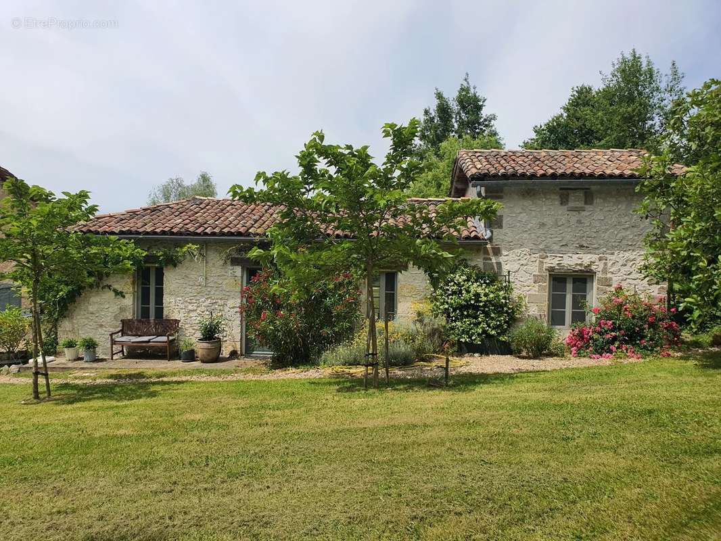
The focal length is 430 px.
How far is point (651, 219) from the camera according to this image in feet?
33.6

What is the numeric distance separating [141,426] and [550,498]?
4.74m

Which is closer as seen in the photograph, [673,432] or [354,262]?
[673,432]

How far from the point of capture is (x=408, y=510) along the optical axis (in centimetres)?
324

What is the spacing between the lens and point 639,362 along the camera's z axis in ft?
28.2

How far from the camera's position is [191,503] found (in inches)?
134

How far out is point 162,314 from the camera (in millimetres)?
10945

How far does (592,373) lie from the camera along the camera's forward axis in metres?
7.71

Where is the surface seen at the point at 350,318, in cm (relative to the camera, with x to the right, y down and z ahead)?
(-23, 111, 1005)

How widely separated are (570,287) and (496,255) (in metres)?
1.99

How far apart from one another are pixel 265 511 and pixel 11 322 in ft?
33.9

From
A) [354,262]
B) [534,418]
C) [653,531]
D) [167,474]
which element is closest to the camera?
[653,531]

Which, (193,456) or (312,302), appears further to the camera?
(312,302)

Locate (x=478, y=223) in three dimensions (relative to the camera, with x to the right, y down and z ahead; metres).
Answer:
(3.02, -1.20, 11.07)

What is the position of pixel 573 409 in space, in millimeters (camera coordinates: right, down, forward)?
(2706, 1768, 5508)

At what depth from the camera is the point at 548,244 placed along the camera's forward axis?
34.3 feet

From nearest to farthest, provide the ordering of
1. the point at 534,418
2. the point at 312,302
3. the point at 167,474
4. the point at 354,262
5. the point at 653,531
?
the point at 653,531 < the point at 167,474 < the point at 534,418 < the point at 354,262 < the point at 312,302

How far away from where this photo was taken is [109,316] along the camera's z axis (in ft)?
35.6

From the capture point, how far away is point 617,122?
24.7m

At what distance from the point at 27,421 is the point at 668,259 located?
10.7m

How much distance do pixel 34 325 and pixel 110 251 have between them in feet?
5.69

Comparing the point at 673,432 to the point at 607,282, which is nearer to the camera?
the point at 673,432

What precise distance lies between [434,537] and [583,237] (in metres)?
9.28
